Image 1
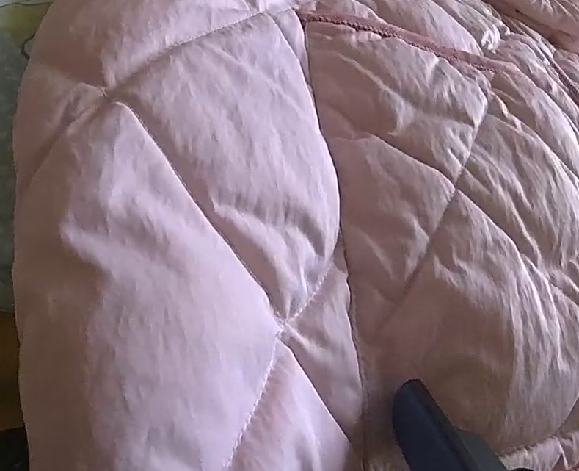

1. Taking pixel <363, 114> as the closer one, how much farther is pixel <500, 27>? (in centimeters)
14.1 centimetres.
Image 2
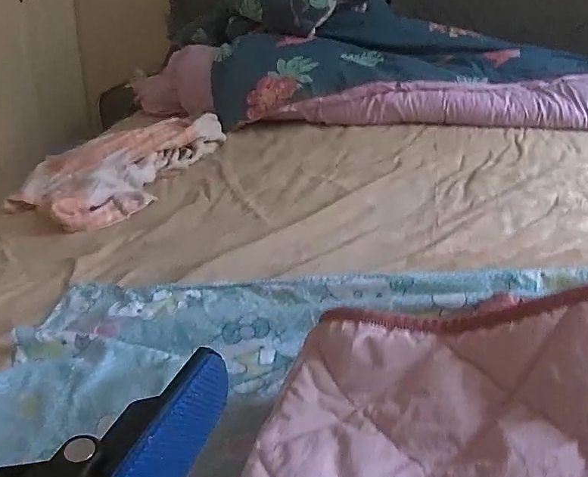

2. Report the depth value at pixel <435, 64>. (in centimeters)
108.5 centimetres.
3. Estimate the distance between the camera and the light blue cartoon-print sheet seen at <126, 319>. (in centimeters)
51.4 centimetres.
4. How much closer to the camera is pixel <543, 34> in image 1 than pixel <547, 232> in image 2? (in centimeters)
25.4 centimetres.
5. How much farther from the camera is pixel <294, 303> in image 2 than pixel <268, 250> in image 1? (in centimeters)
41.3 centimetres.
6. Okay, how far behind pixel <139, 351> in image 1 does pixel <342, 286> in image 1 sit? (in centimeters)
4.4 centimetres.
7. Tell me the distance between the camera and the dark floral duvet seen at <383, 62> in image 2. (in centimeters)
110.8 centimetres.
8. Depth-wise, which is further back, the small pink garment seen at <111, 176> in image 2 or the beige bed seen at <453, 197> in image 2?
The small pink garment.
